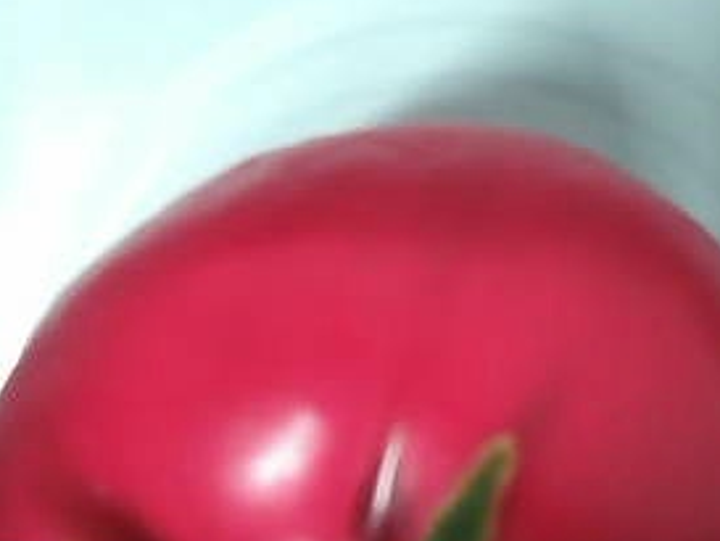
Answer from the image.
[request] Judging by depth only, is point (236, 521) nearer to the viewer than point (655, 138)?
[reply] yes
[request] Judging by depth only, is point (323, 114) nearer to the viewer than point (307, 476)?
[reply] no
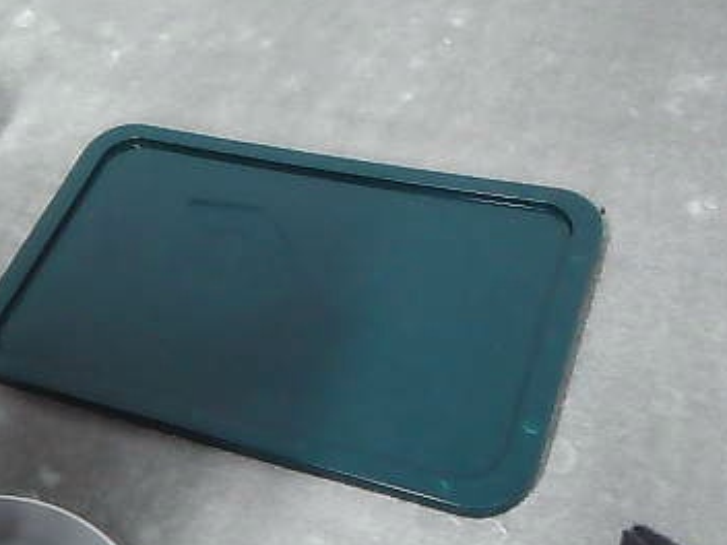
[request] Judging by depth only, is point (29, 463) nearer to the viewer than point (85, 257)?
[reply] yes
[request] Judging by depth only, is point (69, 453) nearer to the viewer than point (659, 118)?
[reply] yes
